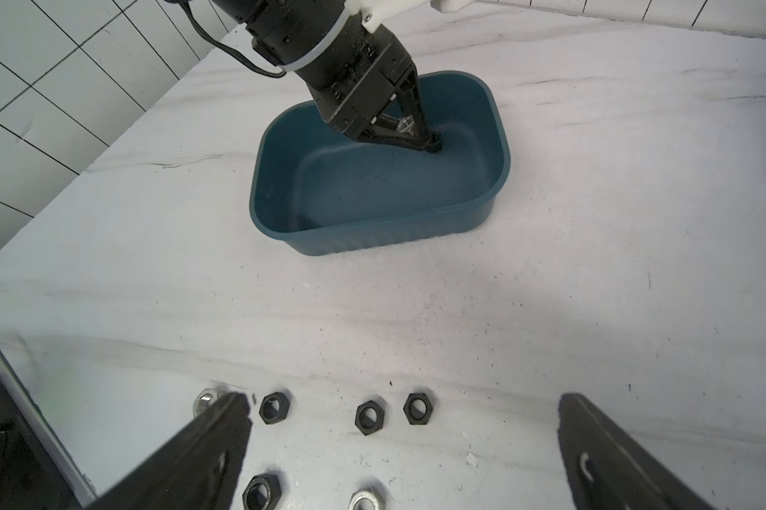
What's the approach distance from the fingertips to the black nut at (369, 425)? 0.101 meters
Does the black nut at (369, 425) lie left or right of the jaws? Left
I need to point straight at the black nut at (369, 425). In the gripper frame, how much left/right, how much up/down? Left: 0.028 meters and down: 0.159 meters
